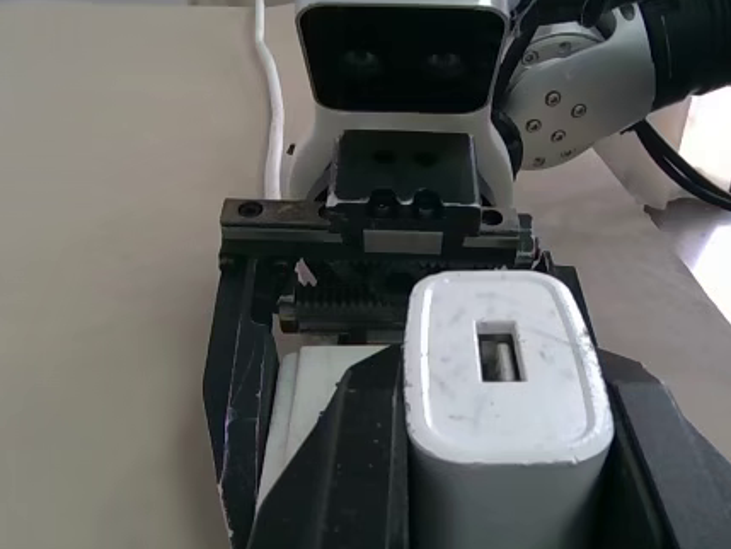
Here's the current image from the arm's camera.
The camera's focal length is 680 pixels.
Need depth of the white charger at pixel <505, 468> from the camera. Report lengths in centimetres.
Somewhere near 6.5 cm.
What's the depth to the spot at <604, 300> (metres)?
That's 0.234 m.
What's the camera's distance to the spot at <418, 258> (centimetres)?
Around 16.1 cm.
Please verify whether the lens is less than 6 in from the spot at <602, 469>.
Yes.
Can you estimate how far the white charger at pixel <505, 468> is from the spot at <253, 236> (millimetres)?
Best guess: 106 mm.
